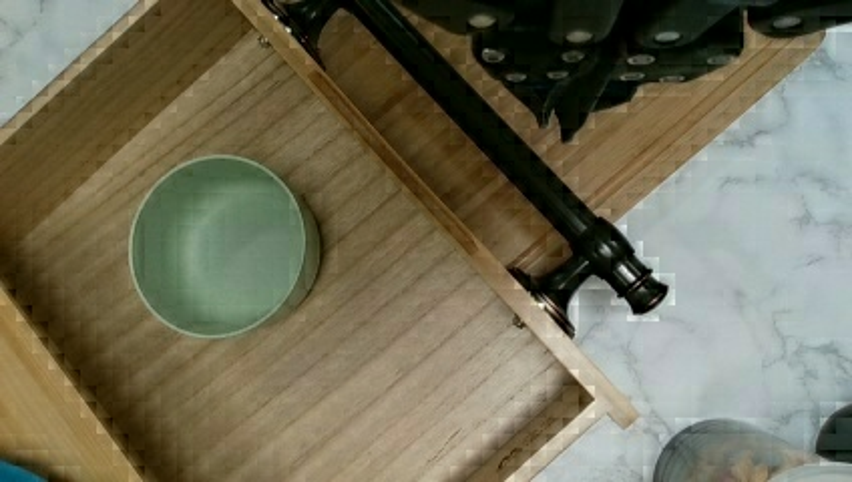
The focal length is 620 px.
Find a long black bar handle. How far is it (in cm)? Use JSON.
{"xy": [503, 151], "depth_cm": 36.6}
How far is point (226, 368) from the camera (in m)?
0.428
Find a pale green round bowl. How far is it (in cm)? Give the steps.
Position in the image: (224, 244)
Endpoints: (187, 163), (255, 326)
Size in the image = sqrt((255 - 187)^2 + (326 - 163)^2) = 177 px
Actual size: about 11.5 cm
Distance = focal length * actual size / size in the image = 620 * 11.5 / 177 = 40.3 cm
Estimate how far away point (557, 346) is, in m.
0.324
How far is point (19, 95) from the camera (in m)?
0.486
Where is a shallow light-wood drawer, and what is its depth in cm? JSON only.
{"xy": [400, 402], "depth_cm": 41.4}
